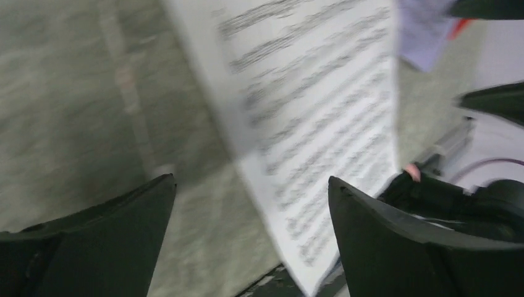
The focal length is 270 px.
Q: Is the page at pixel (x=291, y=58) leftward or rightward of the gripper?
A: Right.
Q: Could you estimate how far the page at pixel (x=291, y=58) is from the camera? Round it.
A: 0.19 m.
